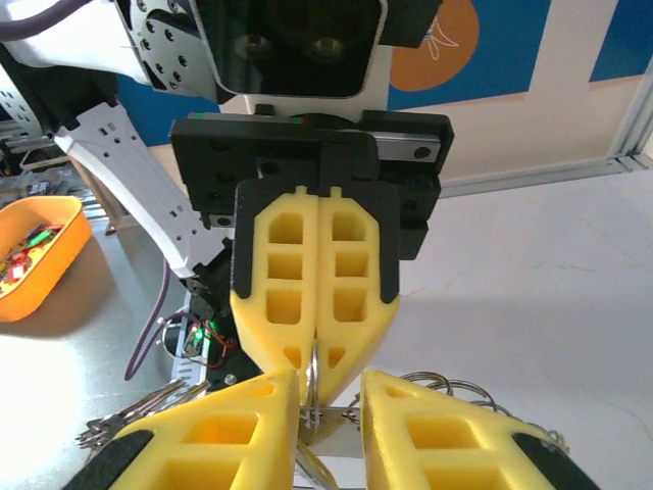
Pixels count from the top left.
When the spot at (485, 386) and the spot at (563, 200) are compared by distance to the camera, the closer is the spot at (485, 386).
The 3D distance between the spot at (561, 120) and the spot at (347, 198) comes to 80.1 centimetres.
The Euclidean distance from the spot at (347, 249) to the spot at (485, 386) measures 43.4 centimetres.
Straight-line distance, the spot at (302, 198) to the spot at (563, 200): 70.3 centimetres.
